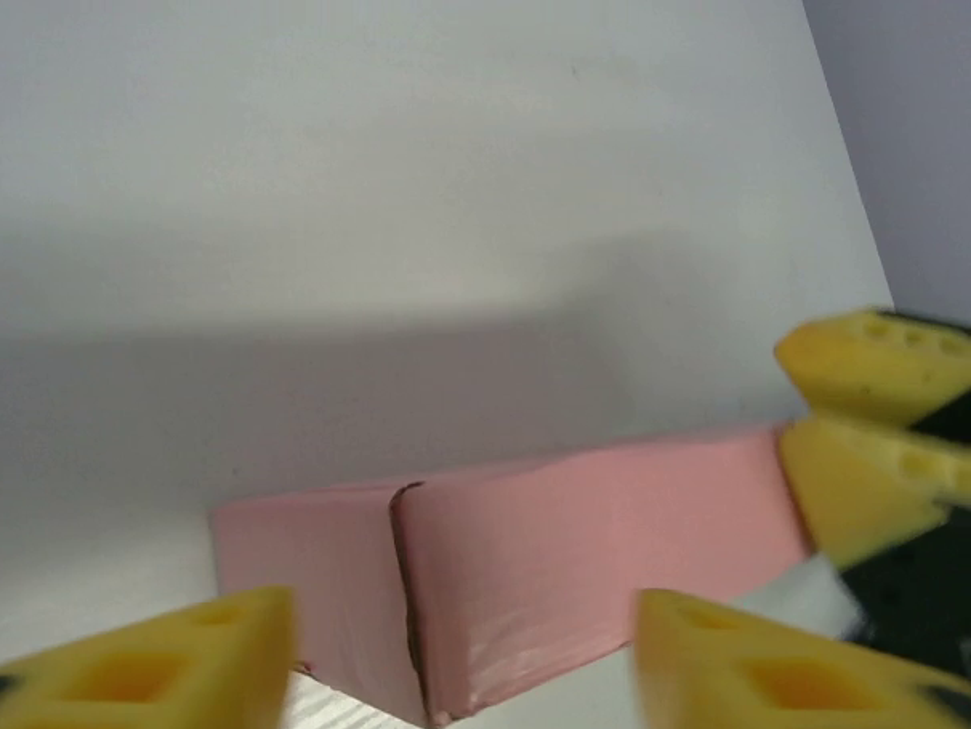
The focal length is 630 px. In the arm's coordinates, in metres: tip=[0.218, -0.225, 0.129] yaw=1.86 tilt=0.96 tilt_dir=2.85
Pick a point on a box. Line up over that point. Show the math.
Box: at (587, 561)
Going straight down, the gripper lands at: (434, 614)
Gap right in the picture ≈ 0.032 m
Gap up in the picture ≈ 0.008 m
Picture right, in the arm's axes = (cos(yaw), sin(yaw)) = (cos(1.86), sin(1.86)) = (-0.285, 0.958)
Picture up, in the arm's axes = (-sin(yaw), cos(yaw)) = (-0.958, -0.285)
Move = gap right × picture right + gap up × picture up = 0.032 × (-0.285, 0.958) + 0.008 × (-0.958, -0.285) = (-0.017, 0.028) m
Target = tip + move = (0.218, -0.225) + (-0.017, 0.028) = (0.201, -0.197) m
Length of the move = √((-0.017)² + 0.028²) = 0.033 m
Lined up before the move (within 0.02 m)? 0.033 ≥ 0.02, so no
